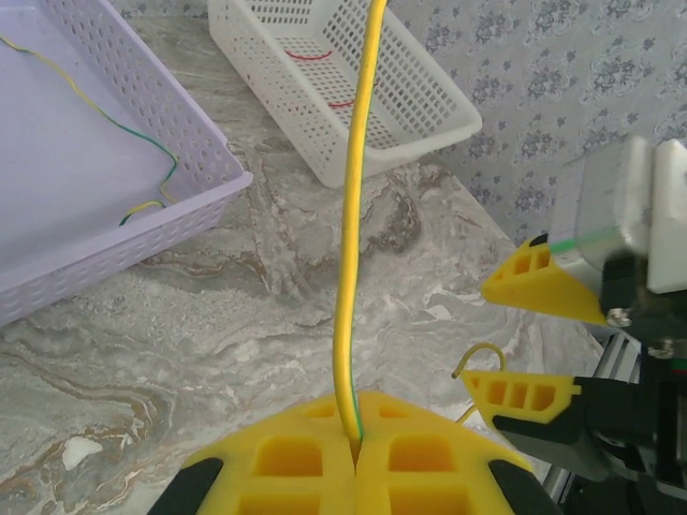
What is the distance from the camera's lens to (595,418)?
0.476 feet

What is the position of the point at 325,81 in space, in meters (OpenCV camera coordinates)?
(-0.034, -0.260, 0.617)

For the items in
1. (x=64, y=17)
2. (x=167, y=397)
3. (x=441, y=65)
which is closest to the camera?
(x=167, y=397)

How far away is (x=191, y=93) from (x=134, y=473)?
396mm

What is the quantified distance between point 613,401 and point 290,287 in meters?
0.31

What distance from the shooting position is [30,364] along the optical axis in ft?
0.93

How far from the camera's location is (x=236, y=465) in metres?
0.06

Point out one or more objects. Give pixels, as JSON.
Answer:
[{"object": "yellow cable", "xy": [351, 215]}]

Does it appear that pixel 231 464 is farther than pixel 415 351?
No

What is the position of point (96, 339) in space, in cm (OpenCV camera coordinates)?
(-18.7, 6.0, 30.9)

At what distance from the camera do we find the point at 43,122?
37.4 cm

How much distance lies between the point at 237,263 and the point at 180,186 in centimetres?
9.5

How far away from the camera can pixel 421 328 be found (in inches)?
18.29

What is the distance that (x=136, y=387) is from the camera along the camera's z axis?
306 mm

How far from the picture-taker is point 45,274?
240mm

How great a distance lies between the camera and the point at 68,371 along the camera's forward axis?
290mm

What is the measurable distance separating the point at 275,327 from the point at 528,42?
1.739ft
